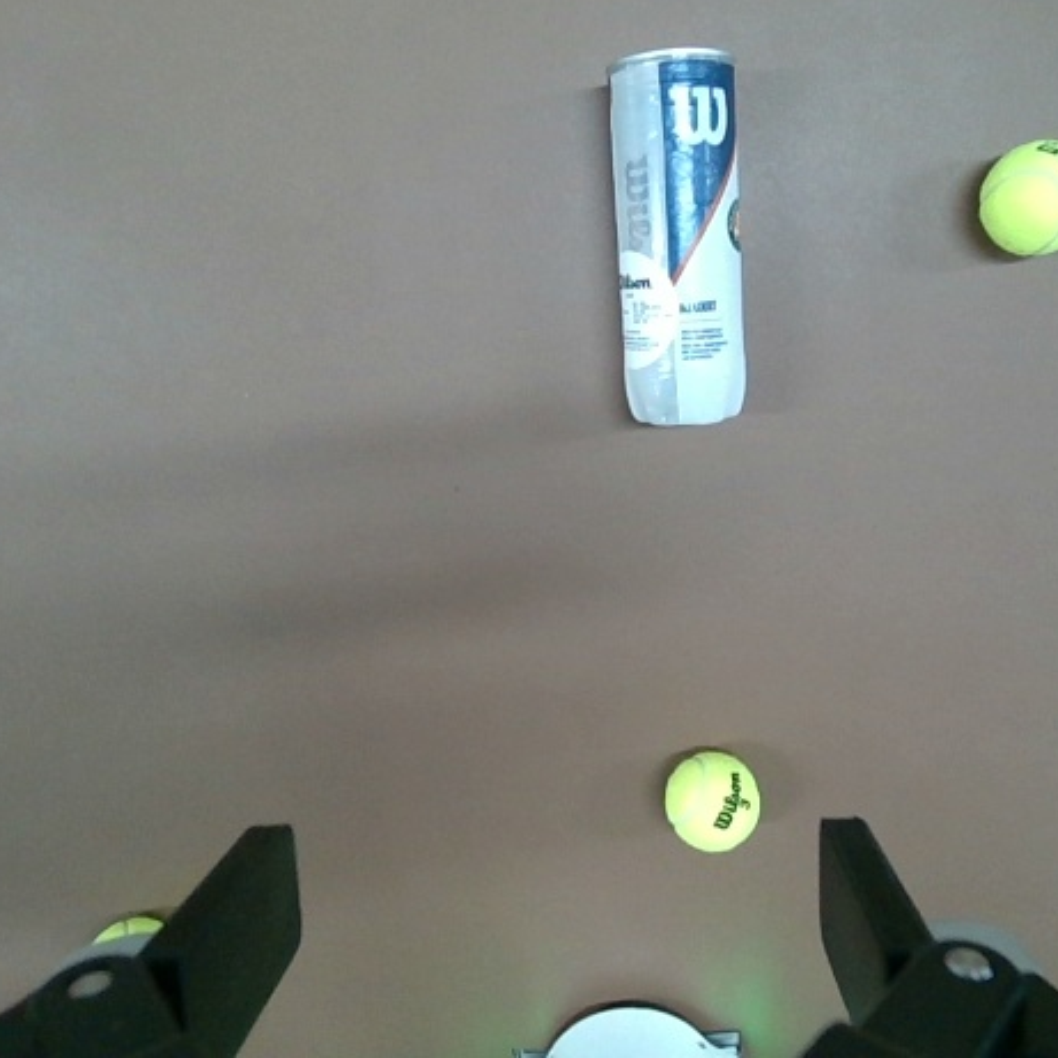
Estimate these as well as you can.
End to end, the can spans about 20.7 centimeters.
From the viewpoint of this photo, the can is 48.8 centimeters away.
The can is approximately 7.0 centimeters in width.
